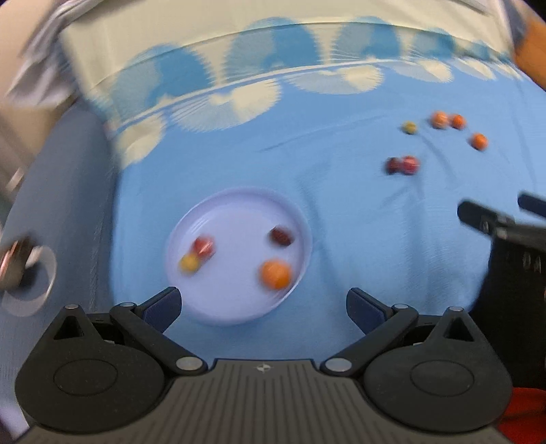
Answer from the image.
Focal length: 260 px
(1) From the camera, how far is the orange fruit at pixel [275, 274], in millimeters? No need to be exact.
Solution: 296
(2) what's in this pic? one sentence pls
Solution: A wrist-camera view of a black gripper over a cloth-covered table, with small round fruit-like items both on a pale plate and scattered beyond it.
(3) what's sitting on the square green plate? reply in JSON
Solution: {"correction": "the plate is round and whitish, not square and green", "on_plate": "a few small round fruit-like items in red, yellow and orange"}
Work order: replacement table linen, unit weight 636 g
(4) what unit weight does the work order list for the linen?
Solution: The listed unit weight is 636 g.
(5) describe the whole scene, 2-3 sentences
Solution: A table covered with a blue cloth that has a cream and blue patterned border holds a pale round plate with a few small red, yellow and orange fruit-like items. More of these items lie loose on the cloth toward the upper right. Black gripper fingers fill the bottom of the view, and another black mechanical part comes in from the right.
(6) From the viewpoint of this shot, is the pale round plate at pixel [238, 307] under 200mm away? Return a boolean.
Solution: False
